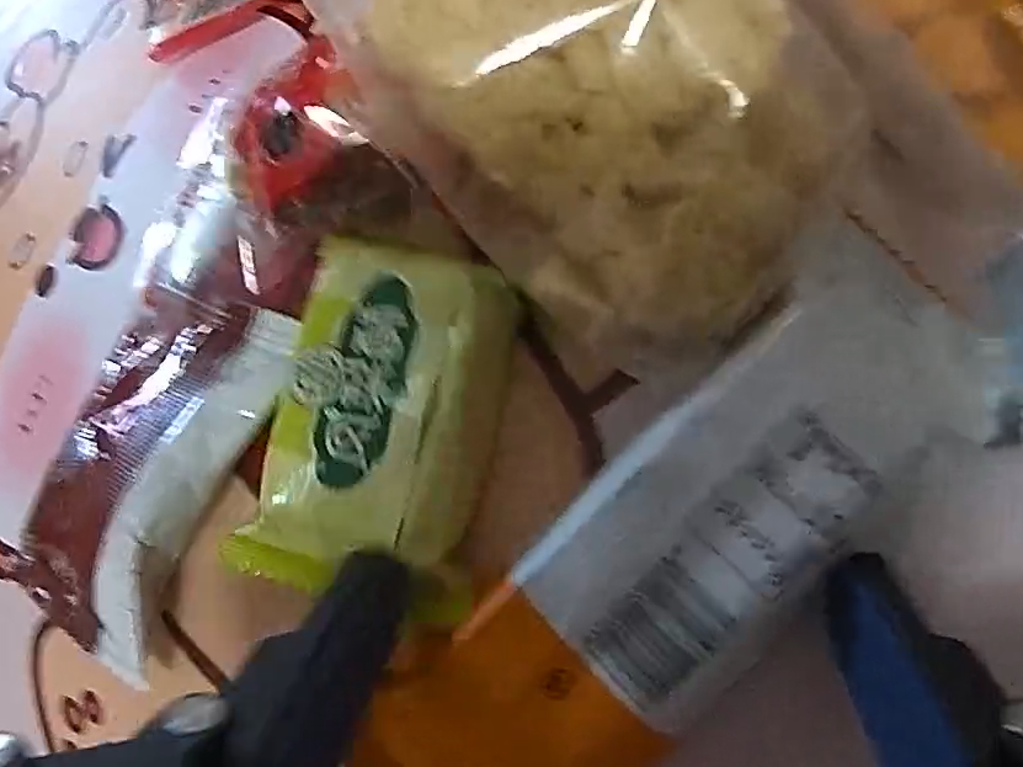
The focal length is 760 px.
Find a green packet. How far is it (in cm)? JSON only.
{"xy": [387, 419], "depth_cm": 12.2}
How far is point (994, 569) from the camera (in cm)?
11.9
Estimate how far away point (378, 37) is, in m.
0.109
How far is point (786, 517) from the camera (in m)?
0.107
